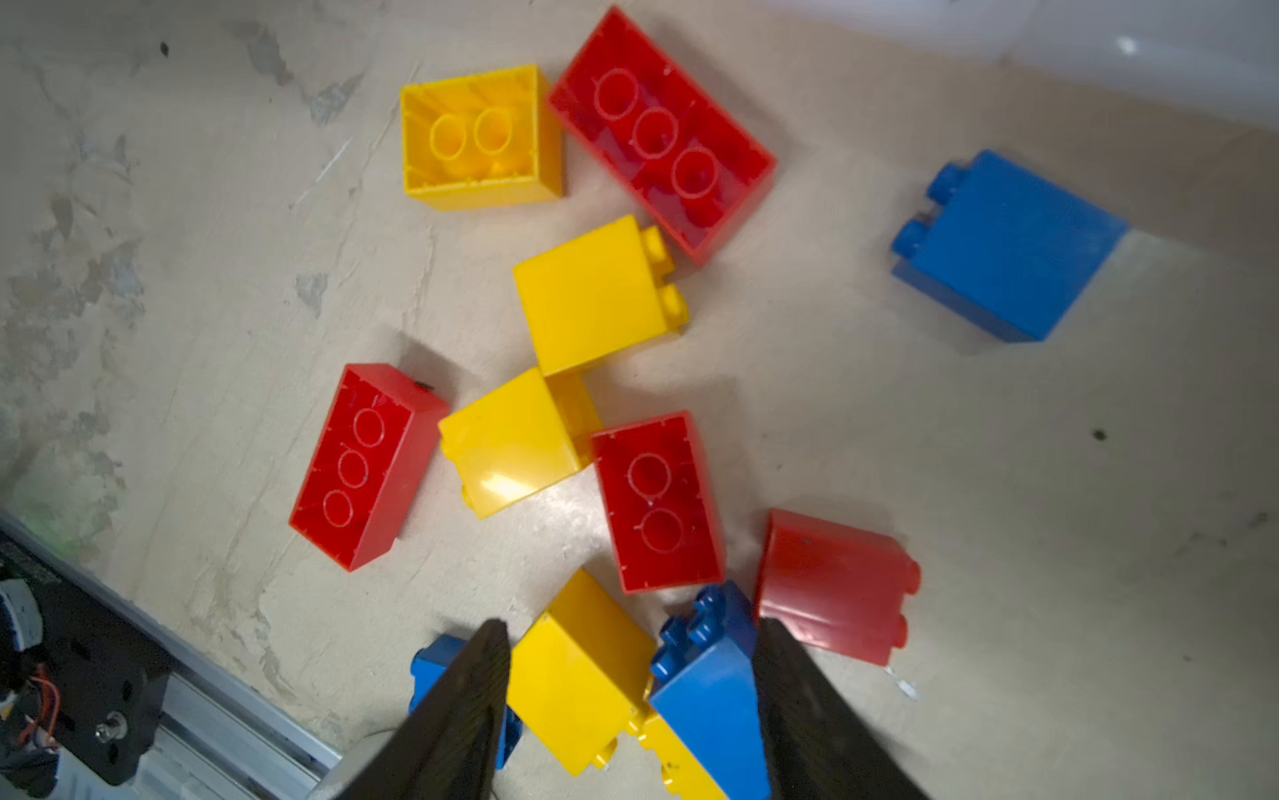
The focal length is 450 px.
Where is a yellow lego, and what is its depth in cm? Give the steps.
Pixel: (597, 298)
Edges: (527, 320), (673, 267)
Span in pixels = √((673 - 527)² + (320 - 267)²) = 155 px
True span ≈ 4.6 cm
Depth = focal length · true span / span in pixels = 450 · 4.6 / 155 = 13.4 cm
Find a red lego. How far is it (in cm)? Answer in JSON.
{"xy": [695, 168], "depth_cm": 13.2}
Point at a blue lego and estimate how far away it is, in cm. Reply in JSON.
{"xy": [1014, 245], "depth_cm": 11.7}
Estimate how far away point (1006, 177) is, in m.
0.117
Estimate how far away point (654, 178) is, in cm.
13.7
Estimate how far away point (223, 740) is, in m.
0.218
